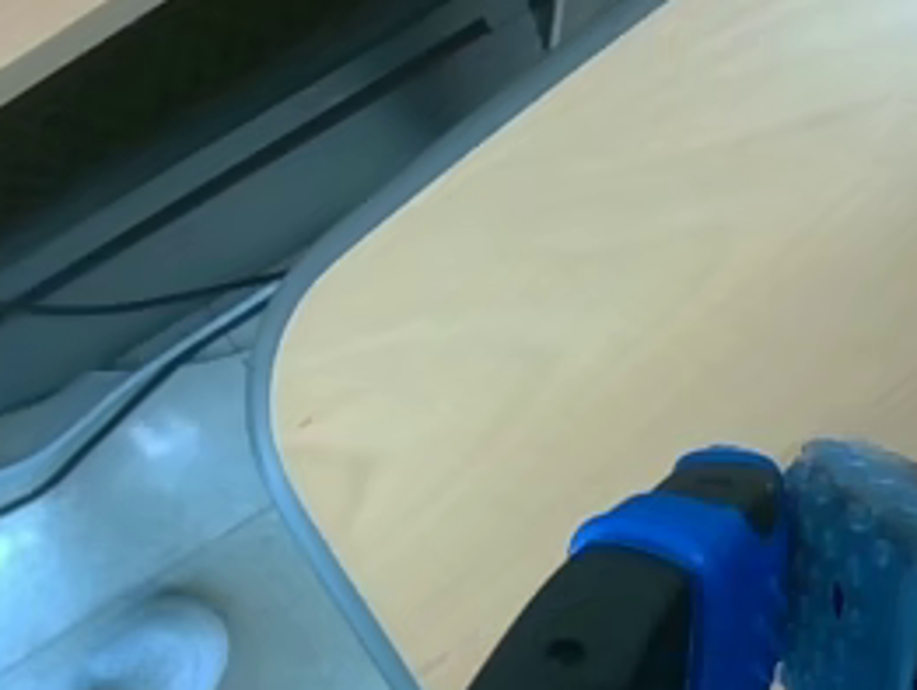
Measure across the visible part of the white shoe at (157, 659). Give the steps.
Real size ≈ 9.6 cm
Opposite edges: (105, 636), (214, 685)
Size in pixels = √((214 − 105)² + (685 − 636)²) = 120 px
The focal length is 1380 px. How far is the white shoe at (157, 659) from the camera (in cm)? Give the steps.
Depth = focal length × real size / size in pixels = 1380 × 9.6 / 120 = 110.4 cm
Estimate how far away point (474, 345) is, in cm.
36.5
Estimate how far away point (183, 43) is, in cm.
50.4
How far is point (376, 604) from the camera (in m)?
0.378
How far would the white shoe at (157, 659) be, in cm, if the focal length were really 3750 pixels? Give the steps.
Depth = focal length × real size / size in pixels = 3750 × 9.6 / 120 = 300.0 cm
